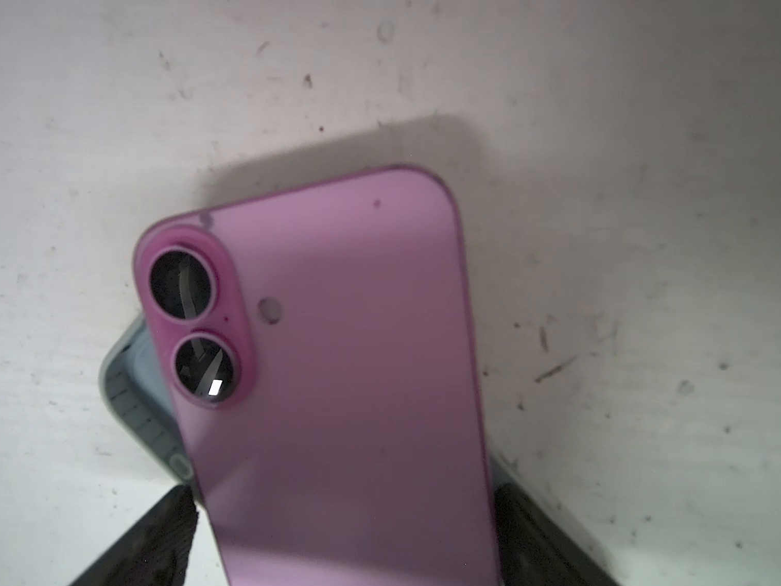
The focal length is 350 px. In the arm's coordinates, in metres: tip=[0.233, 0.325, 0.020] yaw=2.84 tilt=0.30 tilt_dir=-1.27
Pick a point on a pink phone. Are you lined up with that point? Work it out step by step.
Pink phone: at (334, 375)
Spot straight below the gripper: (341, 501)
Error right in the picture ≈ 0.001 m
Error up in the picture ≈ 0.040 m
Picture right, in the arm's axes = (cos(yaw), sin(yaw)) = (cos(2.84), sin(2.84)) = (-0.955, 0.297)
Picture up, in the arm's axes = (-sin(yaw), cos(yaw)) = (-0.297, -0.955)
Move = error right * picture right + error up * picture up = 0.001 * (-0.955, 0.297) + 0.040 * (-0.297, -0.955) = (-0.013, -0.038) m
Goal = tip + move = (0.233, 0.325) + (-0.013, -0.038) = (0.220, 0.287) m
Length of the move = sqrt((-0.013)^2 + (-0.038)^2) = 0.040 m
Lined up (within 0.02 m)? 0.040 >= 0.02, so no
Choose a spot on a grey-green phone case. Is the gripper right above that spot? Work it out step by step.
Grey-green phone case: at (131, 395)
Spot straight below the gripper: (341, 501)
Error right in the picture ≈ -0.065 m
Error up in the picture ≈ 0.023 m
Picture right, in the arm's axes = (cos(yaw), sin(yaw)) = (cos(2.84), sin(2.84)) = (-0.955, 0.297)
Picture up, in the arm's axes = (-sin(yaw), cos(yaw)) = (-0.297, -0.955)
Move = error right * picture right + error up * picture up = -0.065 * (-0.955, 0.297) + 0.023 * (-0.297, -0.955) = (0.055, -0.041) m
Goal = tip + move = (0.233, 0.325) + (0.055, -0.041) = (0.288, 0.284) m
Length of the move = sqrt(0.055^2 + (-0.041)^2) = 0.069 m
Lined up (within 0.02 m)? 0.069 >= 0.02, so no
